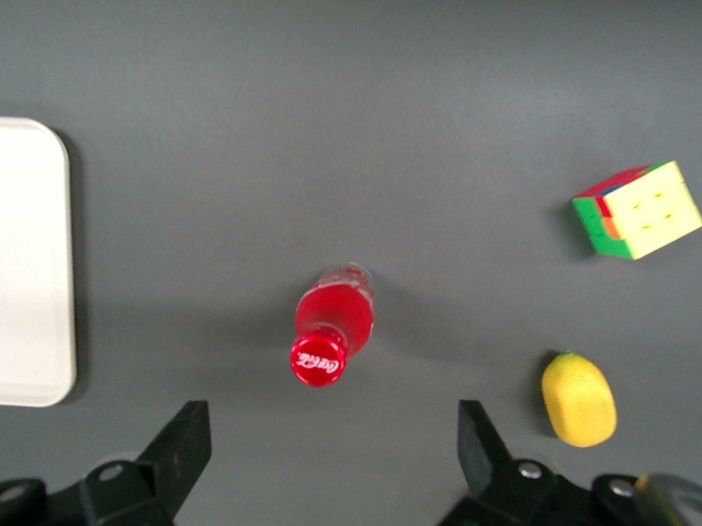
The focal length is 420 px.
<question>Measure the lemon located at x=578, y=399 for me, longest side.
Options: 15.2 centimeters | 7.8 centimeters | 29.7 centimeters</question>
<answer>7.8 centimeters</answer>
<question>How much is the width of the lemon located at x=578, y=399?
Options: 5.3 centimeters | 10.5 centimeters | 20.5 centimeters | 2.7 centimeters</question>
<answer>5.3 centimeters</answer>
<question>Along the viewing direction, how far away is the lemon located at x=578, y=399?
Options: 34.9 centimeters | 20.7 centimeters</question>
<answer>34.9 centimeters</answer>
<question>Tell me the distance from the viewpoint to the bottle located at x=335, y=317.
Options: 25.7 centimeters | 17.4 centimeters</question>
<answer>25.7 centimeters</answer>
